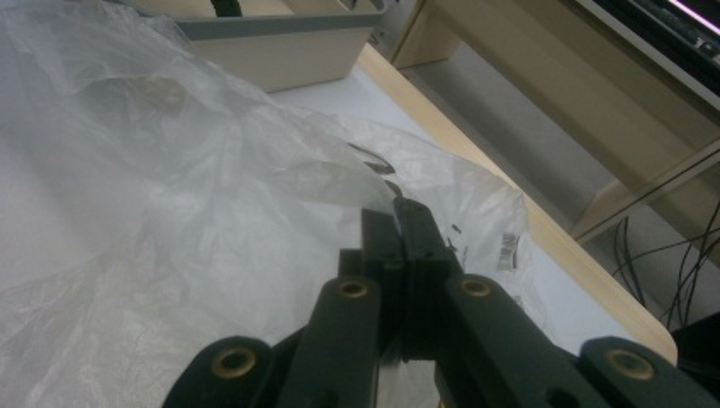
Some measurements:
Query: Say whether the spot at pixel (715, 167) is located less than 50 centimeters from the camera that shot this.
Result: No
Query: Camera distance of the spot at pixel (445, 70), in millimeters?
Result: ~2103 millimeters
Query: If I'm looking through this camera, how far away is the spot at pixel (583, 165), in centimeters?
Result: ~210.5 centimeters
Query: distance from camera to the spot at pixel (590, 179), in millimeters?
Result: ~2036 millimeters
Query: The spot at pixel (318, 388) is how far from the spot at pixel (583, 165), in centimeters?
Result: ~243.9 centimeters
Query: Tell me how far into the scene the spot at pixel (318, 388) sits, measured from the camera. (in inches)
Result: ~1.9 inches
